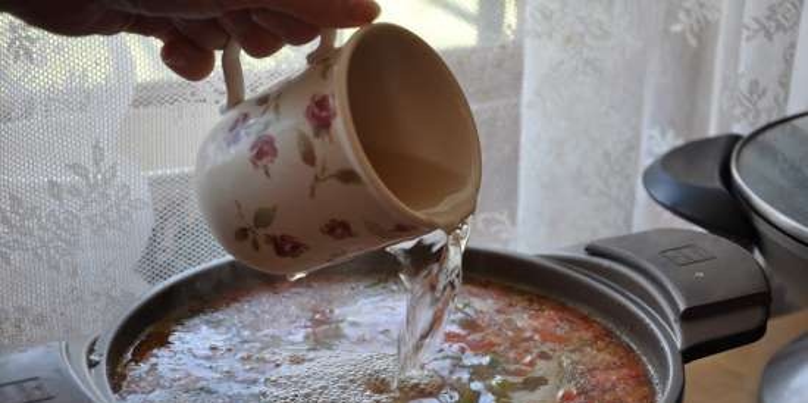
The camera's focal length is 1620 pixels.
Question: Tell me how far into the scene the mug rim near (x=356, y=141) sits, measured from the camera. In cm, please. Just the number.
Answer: 60.1

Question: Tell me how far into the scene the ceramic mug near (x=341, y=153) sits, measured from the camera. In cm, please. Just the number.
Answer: 60.2

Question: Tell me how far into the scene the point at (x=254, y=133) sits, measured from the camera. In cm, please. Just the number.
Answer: 63.4

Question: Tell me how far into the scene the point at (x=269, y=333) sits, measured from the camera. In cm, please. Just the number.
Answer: 75.4

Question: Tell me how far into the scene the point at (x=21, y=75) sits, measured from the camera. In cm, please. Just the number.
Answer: 75.8

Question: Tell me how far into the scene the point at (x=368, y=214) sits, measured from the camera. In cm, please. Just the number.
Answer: 61.0

